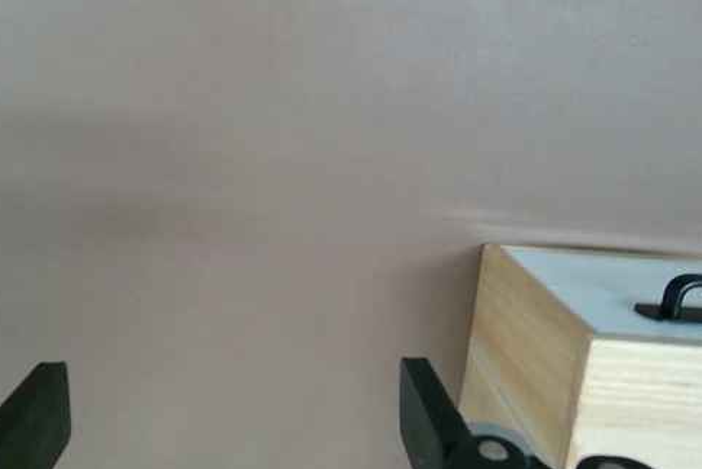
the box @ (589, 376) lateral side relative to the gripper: right
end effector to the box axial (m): 0.208
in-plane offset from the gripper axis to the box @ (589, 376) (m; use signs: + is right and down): [0.226, 0.106]
